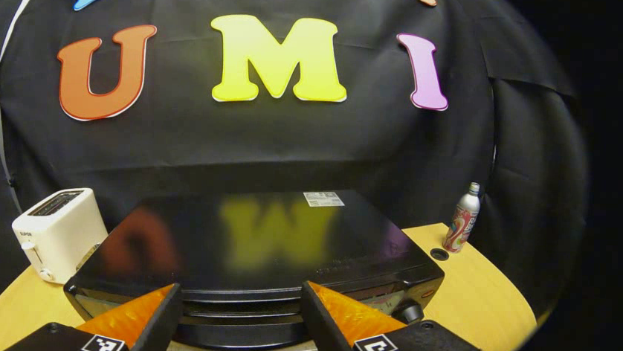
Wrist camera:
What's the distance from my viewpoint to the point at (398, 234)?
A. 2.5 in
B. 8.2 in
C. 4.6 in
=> B.
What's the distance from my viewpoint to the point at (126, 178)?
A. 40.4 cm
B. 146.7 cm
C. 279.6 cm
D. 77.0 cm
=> A.
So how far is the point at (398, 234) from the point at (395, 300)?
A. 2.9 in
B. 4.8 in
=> A.
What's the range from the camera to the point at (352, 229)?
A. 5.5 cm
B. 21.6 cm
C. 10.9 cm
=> B.
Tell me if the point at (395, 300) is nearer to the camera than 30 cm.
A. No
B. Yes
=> B.
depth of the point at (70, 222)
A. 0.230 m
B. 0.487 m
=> A.
